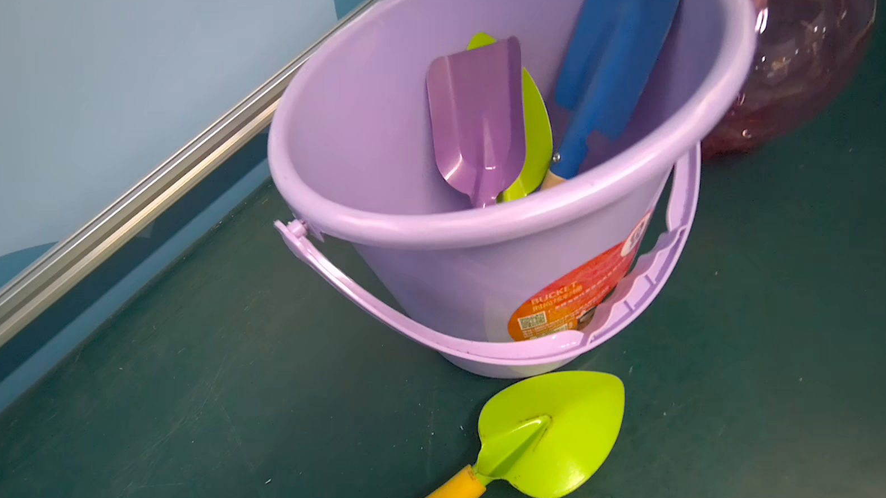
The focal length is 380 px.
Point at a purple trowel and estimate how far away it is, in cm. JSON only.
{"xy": [474, 78], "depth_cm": 24.6}
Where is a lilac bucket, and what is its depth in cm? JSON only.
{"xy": [462, 263], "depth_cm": 13.7}
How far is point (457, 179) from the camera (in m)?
0.267
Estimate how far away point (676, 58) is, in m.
0.176
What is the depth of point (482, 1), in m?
0.226
